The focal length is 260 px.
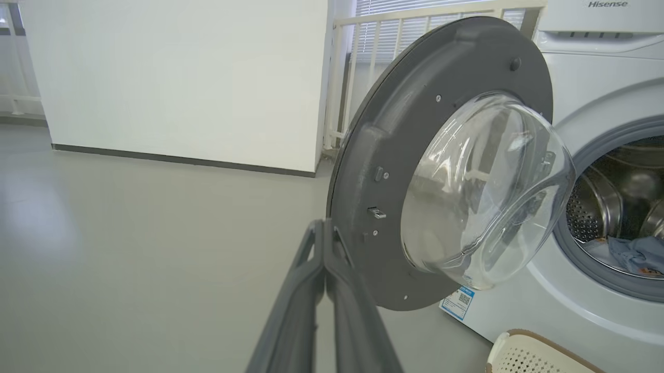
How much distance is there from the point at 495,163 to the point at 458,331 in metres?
0.587

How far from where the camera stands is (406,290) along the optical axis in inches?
14.75

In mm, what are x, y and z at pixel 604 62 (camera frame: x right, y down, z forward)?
(451, -198, 387)

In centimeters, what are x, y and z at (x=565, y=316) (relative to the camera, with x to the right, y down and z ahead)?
(47.9, 27.5, 49.1)

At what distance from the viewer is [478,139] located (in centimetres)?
28.2

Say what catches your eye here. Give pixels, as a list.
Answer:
- white wall (170, 78)
- cream railing (353, 61)

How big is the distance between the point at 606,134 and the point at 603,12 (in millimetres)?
203

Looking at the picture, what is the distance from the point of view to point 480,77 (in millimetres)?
281

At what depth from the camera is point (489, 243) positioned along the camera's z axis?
0.302 m

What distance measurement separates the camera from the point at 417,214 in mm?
301

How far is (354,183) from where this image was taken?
253mm

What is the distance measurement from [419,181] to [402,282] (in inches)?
6.38

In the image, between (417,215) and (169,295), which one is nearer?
(417,215)

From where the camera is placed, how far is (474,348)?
622mm

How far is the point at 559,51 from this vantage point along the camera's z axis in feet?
1.394

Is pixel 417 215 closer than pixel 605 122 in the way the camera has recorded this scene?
Yes

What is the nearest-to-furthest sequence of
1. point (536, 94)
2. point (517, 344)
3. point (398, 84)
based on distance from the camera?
1. point (398, 84)
2. point (536, 94)
3. point (517, 344)

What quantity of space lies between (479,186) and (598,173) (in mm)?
661
